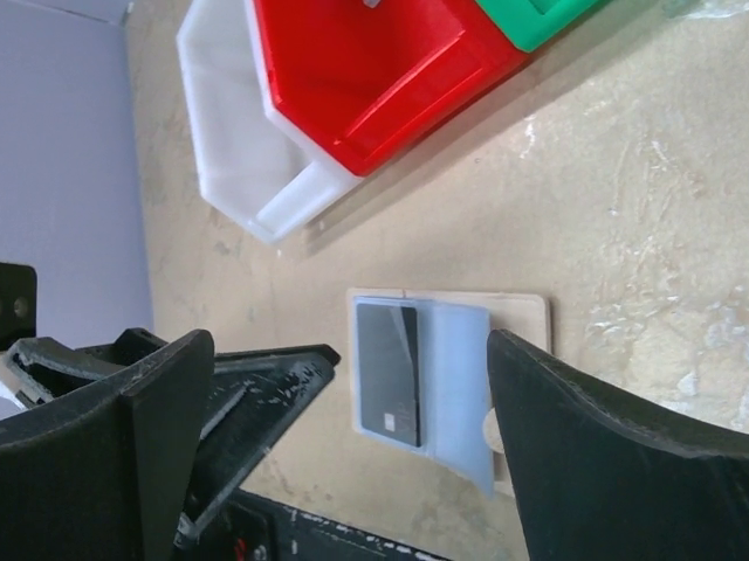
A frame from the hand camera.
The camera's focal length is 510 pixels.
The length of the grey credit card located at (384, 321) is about 87 millimeters.
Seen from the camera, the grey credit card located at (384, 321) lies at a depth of 322 millimeters.
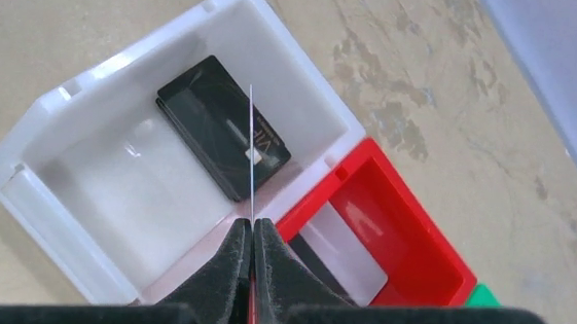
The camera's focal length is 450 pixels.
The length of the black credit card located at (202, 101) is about 94 millimeters.
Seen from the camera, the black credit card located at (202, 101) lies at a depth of 309 millimeters.
